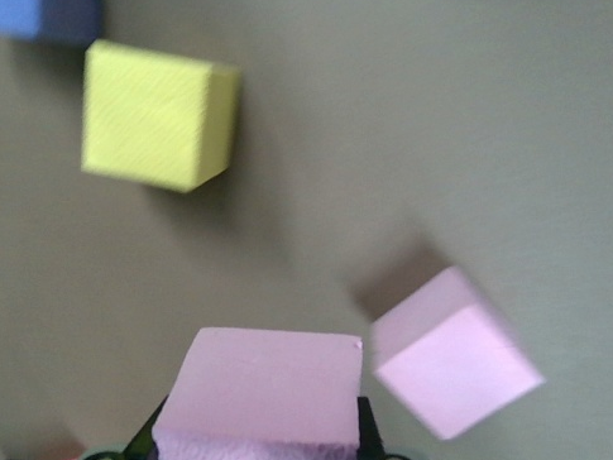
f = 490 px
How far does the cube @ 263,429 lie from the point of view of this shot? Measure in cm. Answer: Approximately 12.7 cm
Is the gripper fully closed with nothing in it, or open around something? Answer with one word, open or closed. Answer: Open
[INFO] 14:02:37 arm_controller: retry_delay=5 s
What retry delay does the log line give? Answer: The log line gives a retry delay of 5 s.
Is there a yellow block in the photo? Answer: Yes, there is.
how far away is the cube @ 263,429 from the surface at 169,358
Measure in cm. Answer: Approximately 23.9 cm
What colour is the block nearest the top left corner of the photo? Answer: Blue
